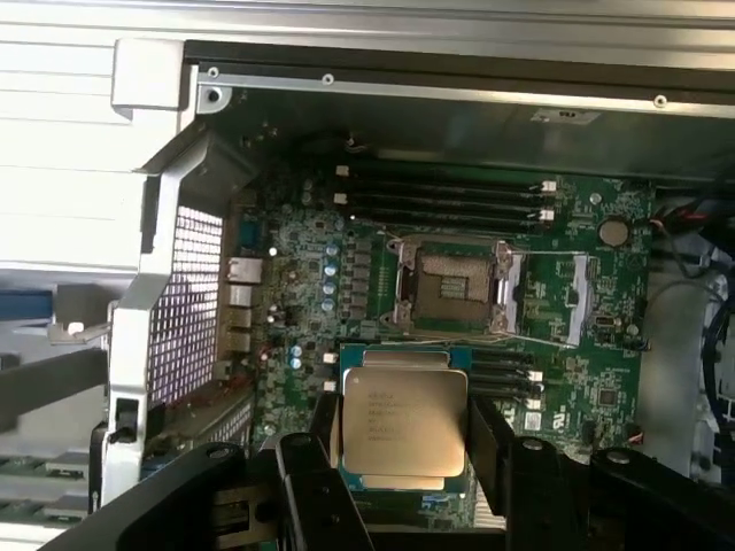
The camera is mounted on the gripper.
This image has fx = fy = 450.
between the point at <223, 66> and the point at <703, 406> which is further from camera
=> The point at <703, 406>.
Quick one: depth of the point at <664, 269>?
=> ~34.4 cm.
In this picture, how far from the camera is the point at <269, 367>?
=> ~35.2 cm.
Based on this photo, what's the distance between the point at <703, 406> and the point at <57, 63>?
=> ~58.3 cm.
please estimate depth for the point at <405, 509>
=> ~34.6 cm.
